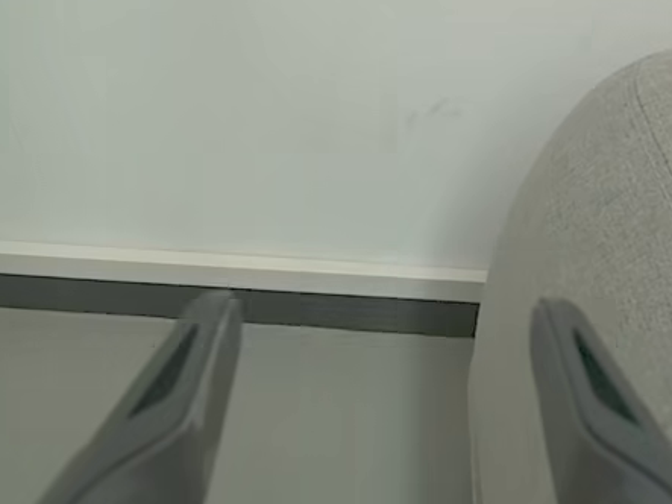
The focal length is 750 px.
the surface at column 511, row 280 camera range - 328 millimetres.
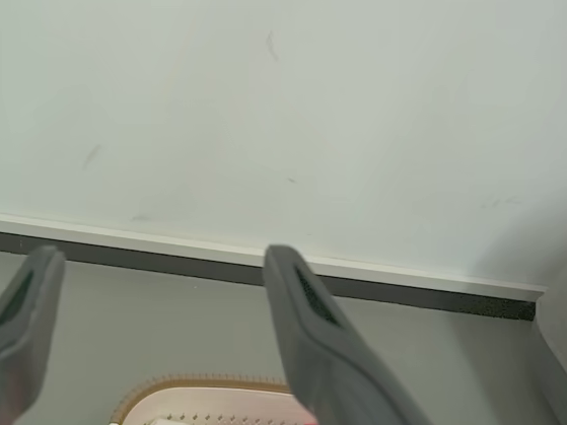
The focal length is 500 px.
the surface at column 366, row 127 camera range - 675 millimetres.
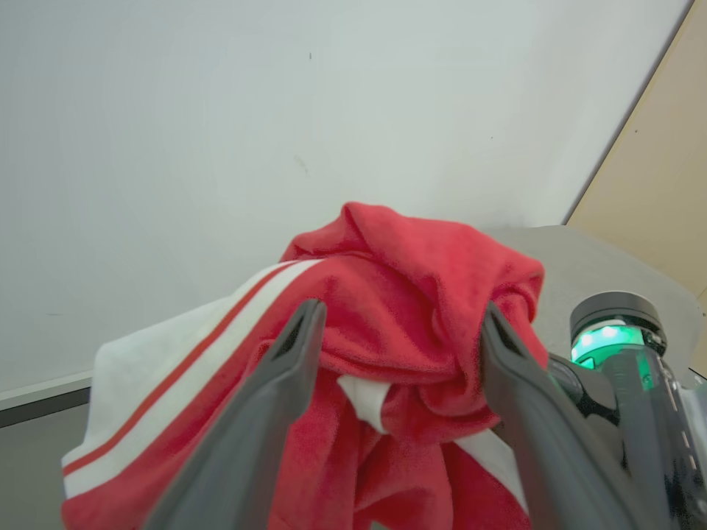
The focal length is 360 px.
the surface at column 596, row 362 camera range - 167 millimetres.
